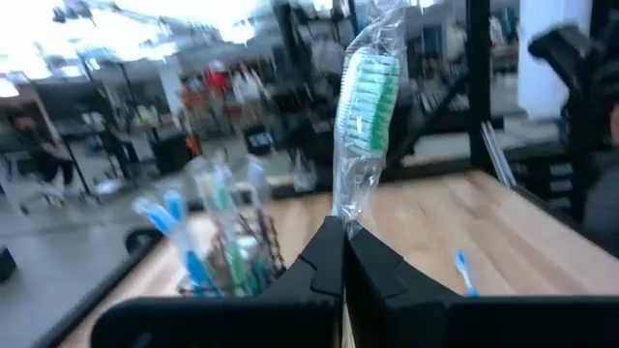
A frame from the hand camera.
(1) What's the camera depth reading for the spot at column 54, row 285 (cm)? Digits only.
Solution: 187.1
(2) Camera distance of the spot at column 420, row 132 (cm)? Digits only.
Solution: 71.2
(3) the spot at column 416, row 275 vs the spot at column 23, row 196, which is further away
Solution: spot at column 23, row 196
(4) is the spot at column 356, row 247 further away than 4 centimetres from cam
True or false?
Solution: True
